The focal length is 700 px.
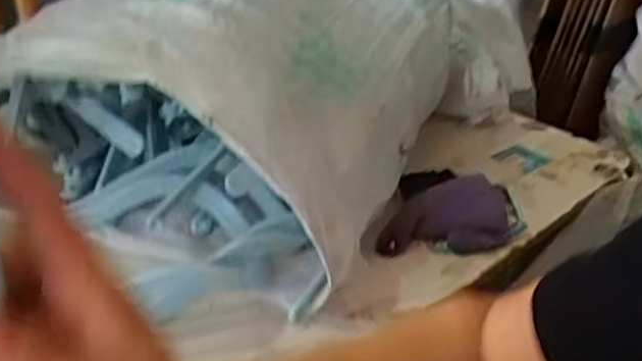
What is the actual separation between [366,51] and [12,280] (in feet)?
1.77

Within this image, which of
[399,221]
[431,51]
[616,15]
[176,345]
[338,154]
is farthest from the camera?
[616,15]

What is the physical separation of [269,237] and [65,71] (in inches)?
8.46

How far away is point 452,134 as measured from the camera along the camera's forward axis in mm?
880

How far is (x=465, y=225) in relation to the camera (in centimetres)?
69.7

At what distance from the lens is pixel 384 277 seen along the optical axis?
640 millimetres

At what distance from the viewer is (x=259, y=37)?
0.61 meters

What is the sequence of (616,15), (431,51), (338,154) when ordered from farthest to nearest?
(616,15) > (431,51) > (338,154)

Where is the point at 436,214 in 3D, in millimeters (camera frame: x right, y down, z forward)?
(116, 34, 702)

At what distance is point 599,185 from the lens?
0.79 meters

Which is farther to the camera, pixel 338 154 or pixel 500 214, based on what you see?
pixel 500 214

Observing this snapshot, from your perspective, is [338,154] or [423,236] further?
[423,236]

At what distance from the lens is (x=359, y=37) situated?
2.406 feet

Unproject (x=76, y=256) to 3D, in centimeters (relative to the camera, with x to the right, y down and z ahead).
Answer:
(-8.3, 2.6, 23.8)

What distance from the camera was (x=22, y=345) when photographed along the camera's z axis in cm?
22.6

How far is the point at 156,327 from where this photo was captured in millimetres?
559

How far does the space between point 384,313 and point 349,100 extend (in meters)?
0.20

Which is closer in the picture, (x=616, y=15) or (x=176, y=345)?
(x=176, y=345)

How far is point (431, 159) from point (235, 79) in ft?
1.18

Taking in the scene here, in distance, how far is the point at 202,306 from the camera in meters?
0.60

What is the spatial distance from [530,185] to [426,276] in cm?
21.3

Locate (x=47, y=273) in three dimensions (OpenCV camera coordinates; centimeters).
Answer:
(-9.3, 3.2, 23.7)

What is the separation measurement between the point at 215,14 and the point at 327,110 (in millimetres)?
134
